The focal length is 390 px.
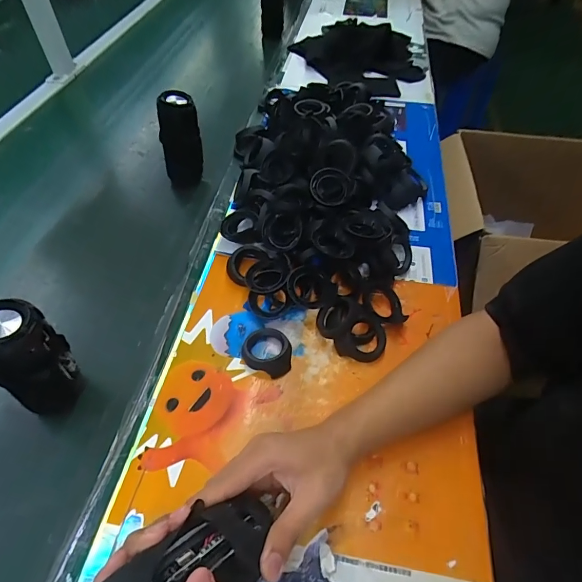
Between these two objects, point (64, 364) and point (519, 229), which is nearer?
point (64, 364)

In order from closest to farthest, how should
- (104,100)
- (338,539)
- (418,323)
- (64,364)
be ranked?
(338,539) → (64,364) → (418,323) → (104,100)

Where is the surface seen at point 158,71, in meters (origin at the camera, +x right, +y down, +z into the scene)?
(-0.365, -0.606, 1.076)

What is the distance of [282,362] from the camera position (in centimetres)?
48.3

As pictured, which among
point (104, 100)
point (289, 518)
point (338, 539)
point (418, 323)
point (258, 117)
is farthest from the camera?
point (104, 100)

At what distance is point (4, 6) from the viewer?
1.245 m

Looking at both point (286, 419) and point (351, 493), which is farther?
point (286, 419)

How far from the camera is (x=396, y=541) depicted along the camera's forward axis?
378mm

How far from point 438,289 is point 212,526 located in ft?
1.413

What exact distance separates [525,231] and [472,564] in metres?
1.003

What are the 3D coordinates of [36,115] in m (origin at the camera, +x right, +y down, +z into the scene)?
(-0.686, -0.473, 1.050)

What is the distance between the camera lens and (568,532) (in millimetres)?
292

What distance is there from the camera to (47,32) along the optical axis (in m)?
0.948

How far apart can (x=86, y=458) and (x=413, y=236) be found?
547 mm

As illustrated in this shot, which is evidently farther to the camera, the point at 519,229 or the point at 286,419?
the point at 519,229

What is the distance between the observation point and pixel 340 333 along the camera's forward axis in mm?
500

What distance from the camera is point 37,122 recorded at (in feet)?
3.483

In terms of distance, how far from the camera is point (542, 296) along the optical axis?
14.86 inches

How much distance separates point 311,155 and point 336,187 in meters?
0.066

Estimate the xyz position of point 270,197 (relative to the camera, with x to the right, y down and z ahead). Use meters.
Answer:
(-0.032, -0.142, 0.594)

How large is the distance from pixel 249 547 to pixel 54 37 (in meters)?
1.189

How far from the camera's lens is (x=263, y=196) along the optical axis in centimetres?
59.5

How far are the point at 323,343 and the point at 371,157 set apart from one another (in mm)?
333
